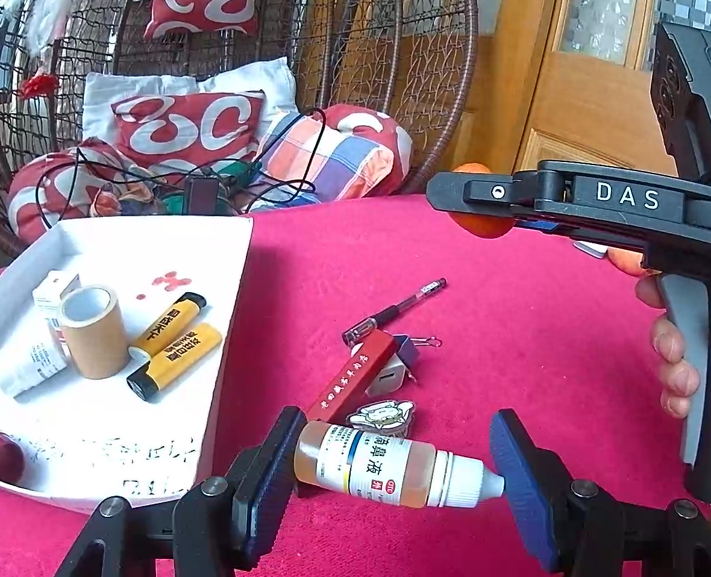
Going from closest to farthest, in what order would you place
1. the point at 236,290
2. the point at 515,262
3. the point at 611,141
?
the point at 236,290
the point at 515,262
the point at 611,141

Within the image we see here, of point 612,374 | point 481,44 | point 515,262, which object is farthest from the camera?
point 481,44

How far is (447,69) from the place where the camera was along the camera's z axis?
662mm

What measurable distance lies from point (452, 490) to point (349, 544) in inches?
4.00

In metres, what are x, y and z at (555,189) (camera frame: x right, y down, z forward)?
(0.064, -0.034, 0.105)

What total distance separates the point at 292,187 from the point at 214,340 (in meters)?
0.454

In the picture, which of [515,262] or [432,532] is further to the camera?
[515,262]

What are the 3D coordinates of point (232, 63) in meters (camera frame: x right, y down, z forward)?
(-0.369, -0.655, 0.891)

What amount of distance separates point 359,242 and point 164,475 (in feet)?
1.107

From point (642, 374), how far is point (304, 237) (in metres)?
0.410

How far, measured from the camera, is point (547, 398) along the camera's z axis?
0.830ft

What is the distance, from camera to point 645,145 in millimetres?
475

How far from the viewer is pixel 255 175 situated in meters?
0.727

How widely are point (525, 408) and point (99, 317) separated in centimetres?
30.4

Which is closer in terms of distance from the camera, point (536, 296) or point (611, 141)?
point (536, 296)

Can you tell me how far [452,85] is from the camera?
2.144ft

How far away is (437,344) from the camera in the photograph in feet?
0.970

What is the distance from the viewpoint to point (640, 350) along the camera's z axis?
1.045 ft

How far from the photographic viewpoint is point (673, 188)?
0.250 ft

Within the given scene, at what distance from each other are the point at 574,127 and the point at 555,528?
2.496 ft

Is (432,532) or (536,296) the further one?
(536,296)

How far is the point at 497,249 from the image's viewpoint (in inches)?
18.92

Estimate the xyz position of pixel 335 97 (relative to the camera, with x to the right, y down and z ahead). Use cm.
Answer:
(-6.5, -51.6, 90.5)
